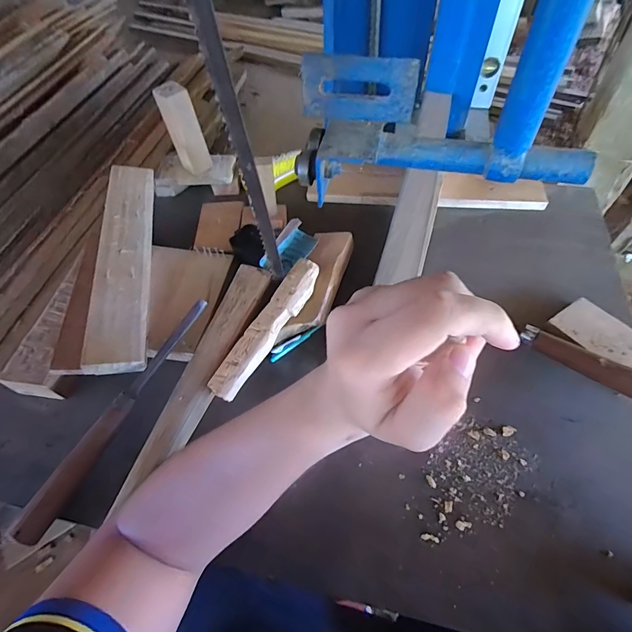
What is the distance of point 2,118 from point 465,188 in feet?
4.24

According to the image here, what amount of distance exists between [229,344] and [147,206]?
29.5 cm

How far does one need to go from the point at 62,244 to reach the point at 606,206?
1673 mm

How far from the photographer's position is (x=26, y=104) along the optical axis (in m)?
1.12

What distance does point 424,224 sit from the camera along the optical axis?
0.53 metres

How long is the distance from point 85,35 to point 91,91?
15.9cm

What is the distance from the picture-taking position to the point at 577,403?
0.43m

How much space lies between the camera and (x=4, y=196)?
44.83 inches

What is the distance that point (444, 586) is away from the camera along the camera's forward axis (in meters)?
0.34

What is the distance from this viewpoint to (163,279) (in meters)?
0.54

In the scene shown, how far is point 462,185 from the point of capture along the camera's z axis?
0.64 m

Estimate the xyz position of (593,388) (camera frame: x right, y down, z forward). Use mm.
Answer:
(324, 85, 437)

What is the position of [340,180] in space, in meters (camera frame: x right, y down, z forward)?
(0.044, -0.243, 0.671)

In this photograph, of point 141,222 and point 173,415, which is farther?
point 141,222

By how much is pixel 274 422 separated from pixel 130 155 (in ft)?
5.01

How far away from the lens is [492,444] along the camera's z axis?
1.338ft

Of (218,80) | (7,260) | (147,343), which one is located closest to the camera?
(218,80)

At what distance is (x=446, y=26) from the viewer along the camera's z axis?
0.62m

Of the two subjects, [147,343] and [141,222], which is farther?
[141,222]

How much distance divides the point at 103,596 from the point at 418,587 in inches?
10.23

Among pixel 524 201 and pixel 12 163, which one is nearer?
pixel 524 201

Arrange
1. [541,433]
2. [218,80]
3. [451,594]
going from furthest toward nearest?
1. [541,433]
2. [451,594]
3. [218,80]

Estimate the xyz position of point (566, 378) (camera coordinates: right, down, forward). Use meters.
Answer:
(0.298, 0.074, 0.445)
